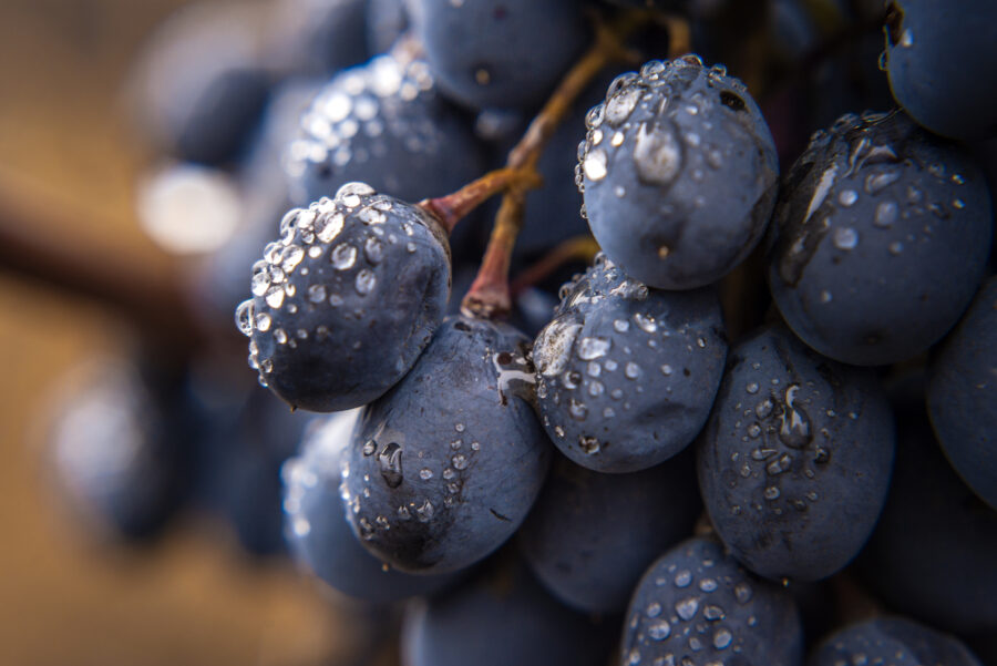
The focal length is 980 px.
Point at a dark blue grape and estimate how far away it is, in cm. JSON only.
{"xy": [449, 452], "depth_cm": 7.0}
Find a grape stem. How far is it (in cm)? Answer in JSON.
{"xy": [527, 159], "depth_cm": 7.8}
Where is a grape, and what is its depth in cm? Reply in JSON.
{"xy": [794, 458], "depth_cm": 6.9}
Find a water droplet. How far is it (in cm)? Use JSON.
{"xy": [794, 421], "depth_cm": 6.9}
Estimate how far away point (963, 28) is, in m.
0.062
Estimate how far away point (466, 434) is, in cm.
7.0
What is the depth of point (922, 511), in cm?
7.7
